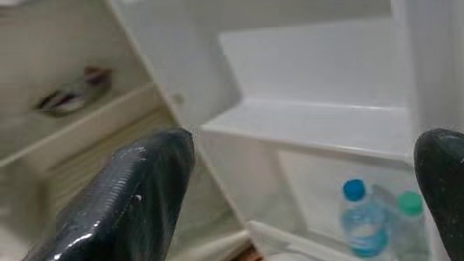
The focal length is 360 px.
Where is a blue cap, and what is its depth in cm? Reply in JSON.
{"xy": [353, 188], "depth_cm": 47.4}
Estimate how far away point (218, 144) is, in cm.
54.8
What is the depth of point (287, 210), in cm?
66.8
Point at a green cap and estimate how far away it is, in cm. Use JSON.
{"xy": [410, 201], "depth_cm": 41.7}
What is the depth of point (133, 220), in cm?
6.5
